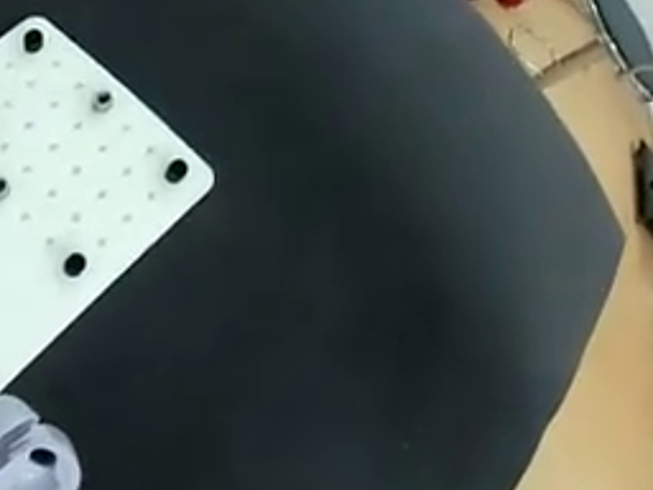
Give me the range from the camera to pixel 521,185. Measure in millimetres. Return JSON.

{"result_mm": 472}

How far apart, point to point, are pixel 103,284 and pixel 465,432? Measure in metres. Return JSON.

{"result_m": 0.278}

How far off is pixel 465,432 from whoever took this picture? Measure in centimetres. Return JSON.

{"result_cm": 38.2}

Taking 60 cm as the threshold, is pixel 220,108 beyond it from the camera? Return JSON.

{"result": false}

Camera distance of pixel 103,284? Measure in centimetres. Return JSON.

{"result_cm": 27.0}

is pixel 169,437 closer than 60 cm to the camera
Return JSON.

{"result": true}

